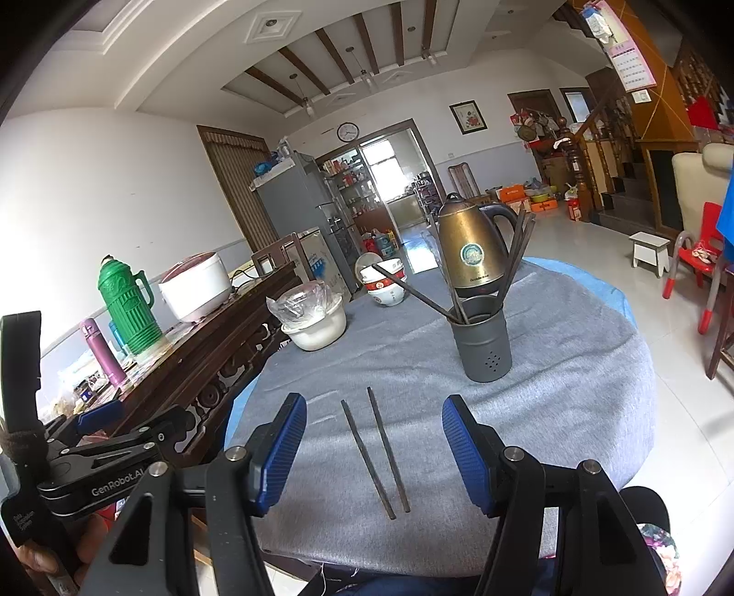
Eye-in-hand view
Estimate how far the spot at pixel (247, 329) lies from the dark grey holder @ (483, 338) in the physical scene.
68.9 centimeters
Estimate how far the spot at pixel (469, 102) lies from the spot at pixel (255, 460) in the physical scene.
528.2 centimeters
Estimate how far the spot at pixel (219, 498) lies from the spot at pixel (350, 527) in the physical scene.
25.0 centimeters
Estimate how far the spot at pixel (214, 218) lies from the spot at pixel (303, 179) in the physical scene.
109.9 centimeters
